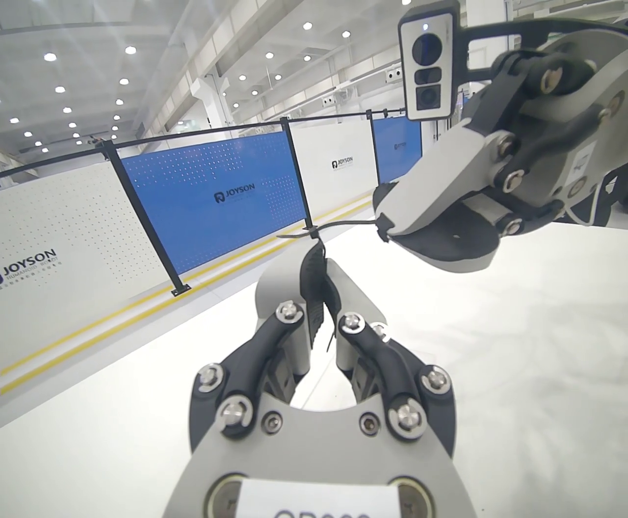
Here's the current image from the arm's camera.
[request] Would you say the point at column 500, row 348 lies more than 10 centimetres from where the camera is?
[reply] Yes.
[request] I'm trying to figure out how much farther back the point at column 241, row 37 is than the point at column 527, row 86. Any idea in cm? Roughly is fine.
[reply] Approximately 397 centimetres.
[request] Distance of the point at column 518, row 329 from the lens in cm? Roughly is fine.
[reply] Approximately 26 centimetres.
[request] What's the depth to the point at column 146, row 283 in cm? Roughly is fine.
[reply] Approximately 182 centimetres.
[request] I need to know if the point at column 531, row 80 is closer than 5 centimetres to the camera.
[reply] No.
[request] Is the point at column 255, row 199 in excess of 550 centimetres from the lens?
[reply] No.
